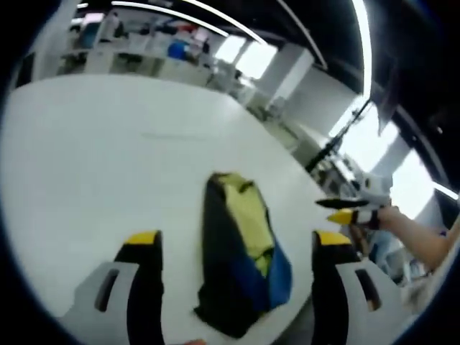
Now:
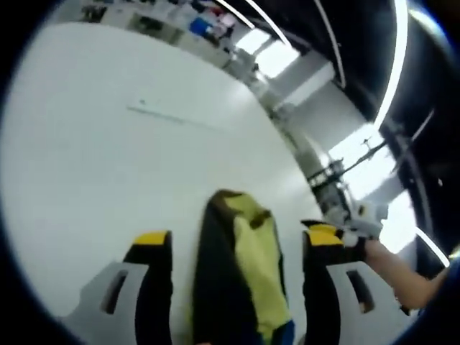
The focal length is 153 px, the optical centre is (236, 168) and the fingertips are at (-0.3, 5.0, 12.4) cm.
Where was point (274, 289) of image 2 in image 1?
[262, 227]
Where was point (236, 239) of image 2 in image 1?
[227, 197]
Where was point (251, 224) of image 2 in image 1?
[239, 191]
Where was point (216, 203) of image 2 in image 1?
[213, 180]
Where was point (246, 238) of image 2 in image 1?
[234, 197]
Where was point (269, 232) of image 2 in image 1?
[254, 195]
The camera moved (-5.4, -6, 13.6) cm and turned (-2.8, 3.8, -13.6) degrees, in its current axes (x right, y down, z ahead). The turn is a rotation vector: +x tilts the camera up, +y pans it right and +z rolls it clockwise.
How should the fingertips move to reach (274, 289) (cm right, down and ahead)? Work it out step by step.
Match in image 1: (262, 227)
Lens distortion: too large to triangulate
Estimated depth ≈ 15.0 cm
Right of the camera ≈ 5.1 cm
Down from the camera ≈ 15.9 cm
Offset = (right, down, depth) - fingertips = (5.1, 15.9, 15.0) - (-0.3, 5.0, 12.4) = (5.4, 10.9, 2.6) cm
Between the fingers? no
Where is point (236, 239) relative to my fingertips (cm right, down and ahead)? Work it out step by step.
Match in image 1: (227, 197)
Lens distortion: too large to triangulate
Estimated depth ≈ 19.4 cm
Right of the camera ≈ 0.1 cm
Down from the camera ≈ 9.8 cm
Offset = (right, down, depth) - fingertips = (0.1, 9.8, 19.4) - (-0.3, 5.0, 12.4) = (0.4, 4.8, 7.0) cm
Between the fingers? no
